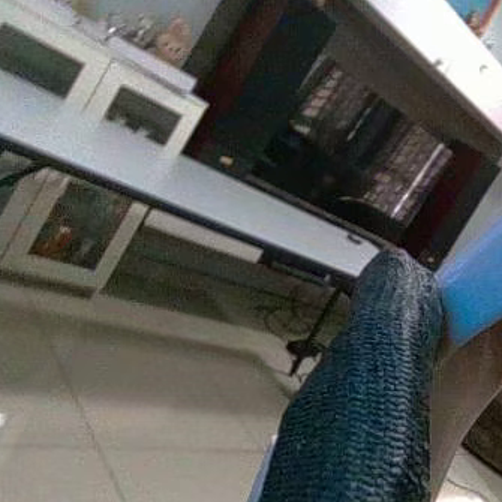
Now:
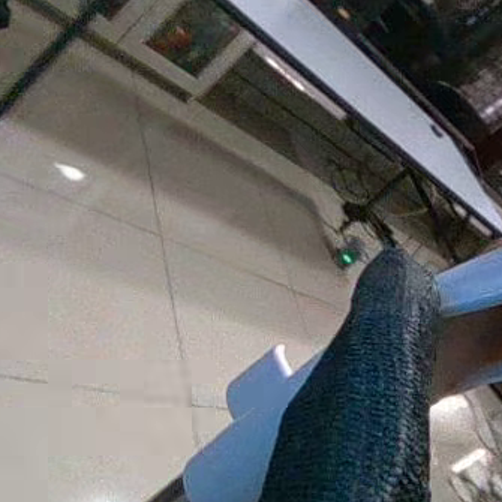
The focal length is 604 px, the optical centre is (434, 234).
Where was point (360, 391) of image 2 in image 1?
on the gripper
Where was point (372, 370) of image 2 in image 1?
on the gripper
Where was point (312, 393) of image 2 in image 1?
on the gripper
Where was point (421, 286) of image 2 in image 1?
on the gripper
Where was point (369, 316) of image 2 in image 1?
on the gripper
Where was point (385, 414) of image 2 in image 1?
on the gripper
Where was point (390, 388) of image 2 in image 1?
on the gripper
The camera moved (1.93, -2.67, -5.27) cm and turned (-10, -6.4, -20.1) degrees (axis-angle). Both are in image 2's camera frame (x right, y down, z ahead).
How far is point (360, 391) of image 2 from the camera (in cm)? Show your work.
Same point in image 1: it moves with the camera, so can't triangulate
Depth ≈ 6.2 cm
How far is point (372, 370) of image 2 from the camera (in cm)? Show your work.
Same point in image 1: it moves with the camera, so can't triangulate
Depth ≈ 6.4 cm
